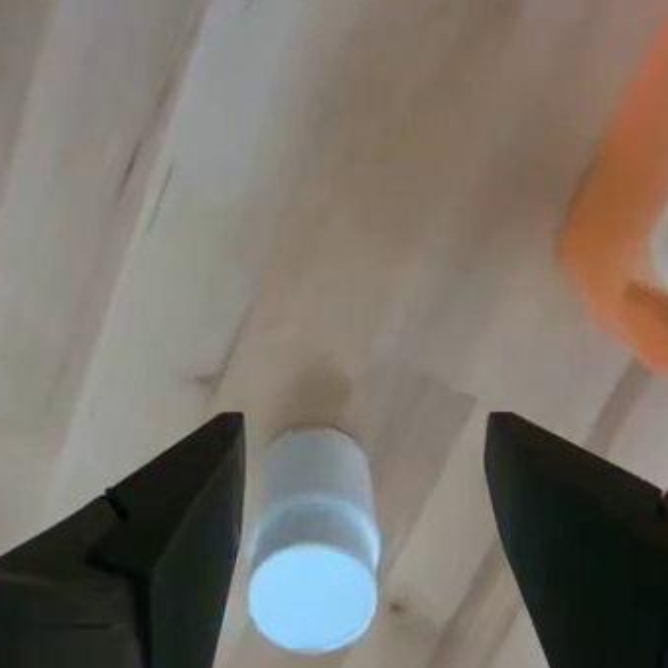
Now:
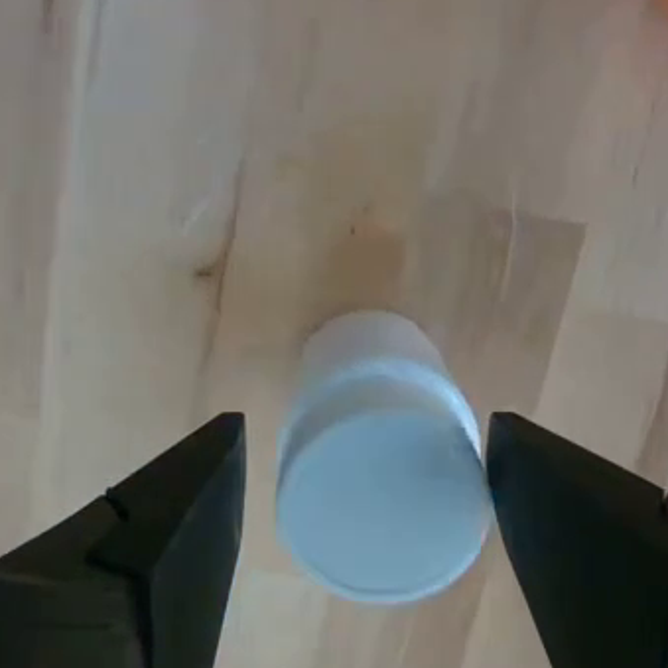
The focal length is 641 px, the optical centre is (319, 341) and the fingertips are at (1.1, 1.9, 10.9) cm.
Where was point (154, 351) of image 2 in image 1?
[157, 428]
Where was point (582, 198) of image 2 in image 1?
[478, 378]
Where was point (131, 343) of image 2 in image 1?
[140, 419]
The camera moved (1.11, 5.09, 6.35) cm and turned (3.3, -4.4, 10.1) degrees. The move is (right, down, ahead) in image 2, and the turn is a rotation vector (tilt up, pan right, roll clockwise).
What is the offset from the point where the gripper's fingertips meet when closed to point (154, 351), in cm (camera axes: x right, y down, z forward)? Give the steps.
Match in image 1: (157, 428)
Lens distortion: small
Without the rotation = (157, 428) rotated by (-3.3, 4.4, -10.1) degrees = (228, 487)
Parallax in y = 487 - 351 = 136 px
Pixels from centre = 487 - 341 = 146 px
Depth = (focal length * move down - pixels from centre * move ahead) / parallax = (641 * 5.09 - 146 * 6.35) / 136 = (3262.69 - 927.1) / 136 = 2335.59 / 136 = 17.2 cm
Right of the camera = (x - centre x) * depth / focal length = (154 - 319) * 17.2 / 641 = -4.4 cm
Down from the camera = (y - centre y) * depth / focal length = (351 - 341) * 17.2 / 641 = 0.3 cm
Offset = (right, down, depth) - fingertips = (-4.4, 0.3, 17.2) - (1.1, 1.9, 10.9) = (-5.5, -1.6, 6.3) cm
Between the fingers? no
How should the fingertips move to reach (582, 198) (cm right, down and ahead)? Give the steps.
Match in image 1: (478, 378)
Lens distortion: small
Without the rotation = (478, 378) rotated by (-3.3, 4.4, -10.1) degrees = (539, 383)
Parallax in y = 383 - 198 = 185 px
Pixels from centre = 383 - 341 = 42 px
Depth = (focal length * move down - pixels from centre * move ahead) / parallax = (641 * 5.09 - 42 * 6.35) / 185 = (3262.69 - 266.7) / 185 = 2995.99 / 185 = 16.2 cm
Right of the camera = (x - centre x) * depth / focal length = (582 - 319) * 16.2 / 641 = 6.6 cm
Down from the camera = (y - centre y) * depth / focal length = (198 - 341) * 16.2 / 641 = -3.6 cm
Offset = (right, down, depth) - fingertips = (6.6, -3.6, 16.2) - (1.1, 1.9, 10.9) = (5.5, -5.5, 5.3) cm
Between the fingers? no
